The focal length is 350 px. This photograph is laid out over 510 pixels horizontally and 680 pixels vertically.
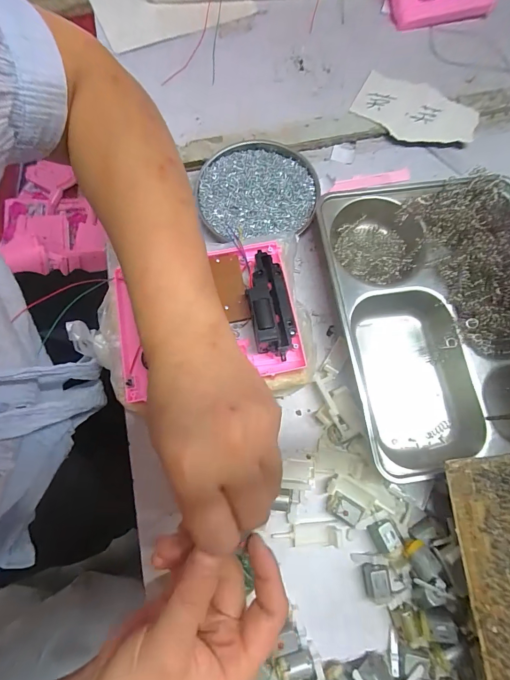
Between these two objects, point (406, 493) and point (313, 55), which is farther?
point (313, 55)

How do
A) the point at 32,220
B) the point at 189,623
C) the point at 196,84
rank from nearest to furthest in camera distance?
the point at 189,623
the point at 196,84
the point at 32,220

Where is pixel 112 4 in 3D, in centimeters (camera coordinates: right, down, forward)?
(-22.1, -52.2, 53.3)

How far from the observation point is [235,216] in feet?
1.27

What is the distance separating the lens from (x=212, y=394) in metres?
0.19

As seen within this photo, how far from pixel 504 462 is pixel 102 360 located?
13.87 inches

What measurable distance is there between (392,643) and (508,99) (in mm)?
596

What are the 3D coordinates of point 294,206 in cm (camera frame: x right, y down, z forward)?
(4.4, -14.7, 38.4)

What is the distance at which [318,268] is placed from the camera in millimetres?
389

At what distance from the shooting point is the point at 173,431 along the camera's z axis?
0.17m

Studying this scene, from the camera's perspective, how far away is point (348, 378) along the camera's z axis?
0.35 metres

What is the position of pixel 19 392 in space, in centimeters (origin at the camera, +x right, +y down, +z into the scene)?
(-19.2, 4.3, 28.7)

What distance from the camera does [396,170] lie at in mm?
422

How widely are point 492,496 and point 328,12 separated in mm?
609

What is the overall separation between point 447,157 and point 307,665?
21.14 inches

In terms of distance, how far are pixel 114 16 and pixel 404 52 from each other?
0.45 m

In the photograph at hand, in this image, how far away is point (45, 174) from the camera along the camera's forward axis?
1145 millimetres

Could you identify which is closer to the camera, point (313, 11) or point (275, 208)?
point (275, 208)

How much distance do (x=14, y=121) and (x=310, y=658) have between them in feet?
1.45

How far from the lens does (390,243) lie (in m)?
0.37

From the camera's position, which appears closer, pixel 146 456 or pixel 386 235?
pixel 146 456

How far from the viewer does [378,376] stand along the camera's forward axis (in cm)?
35.4

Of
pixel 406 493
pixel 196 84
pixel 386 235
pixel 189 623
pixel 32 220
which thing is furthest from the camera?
pixel 32 220
